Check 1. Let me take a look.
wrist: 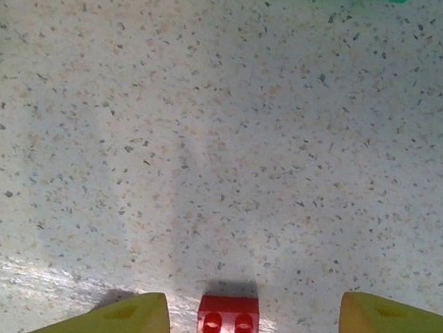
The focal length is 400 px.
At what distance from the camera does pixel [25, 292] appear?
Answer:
9.0 in
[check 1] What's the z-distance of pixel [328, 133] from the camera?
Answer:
8.3 in
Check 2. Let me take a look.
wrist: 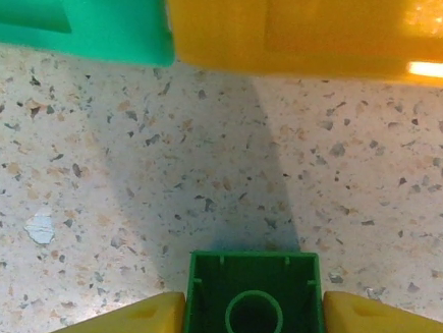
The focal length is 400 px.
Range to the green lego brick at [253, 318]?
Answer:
4.0 in
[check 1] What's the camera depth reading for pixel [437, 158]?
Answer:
8.2 in
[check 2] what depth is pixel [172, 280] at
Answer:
4.4 in
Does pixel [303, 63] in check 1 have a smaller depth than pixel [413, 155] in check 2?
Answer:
no
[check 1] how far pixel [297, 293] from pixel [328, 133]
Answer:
3.5 in
